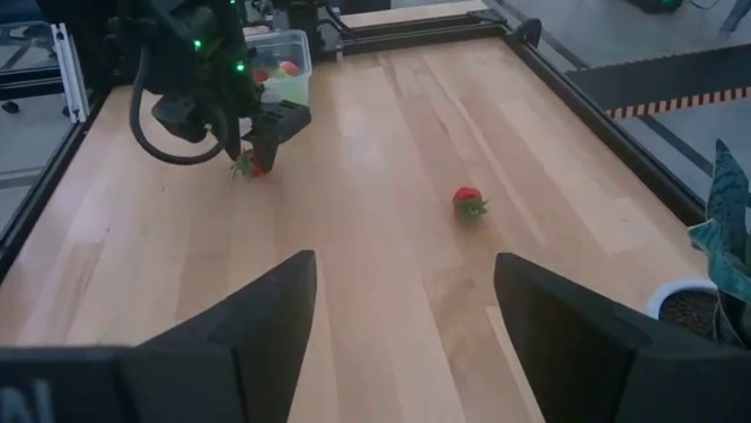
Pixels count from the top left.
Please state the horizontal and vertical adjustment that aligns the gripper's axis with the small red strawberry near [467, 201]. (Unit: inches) Right: 3.5 inches and down: 3.2 inches
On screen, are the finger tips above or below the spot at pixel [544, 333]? Above
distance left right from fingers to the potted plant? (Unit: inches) Right: 4.7 inches
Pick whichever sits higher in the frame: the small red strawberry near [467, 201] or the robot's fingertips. The small red strawberry near [467, 201]
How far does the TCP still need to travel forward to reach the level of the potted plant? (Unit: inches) 1.4 inches
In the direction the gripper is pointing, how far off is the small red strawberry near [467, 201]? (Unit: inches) 11.5 inches
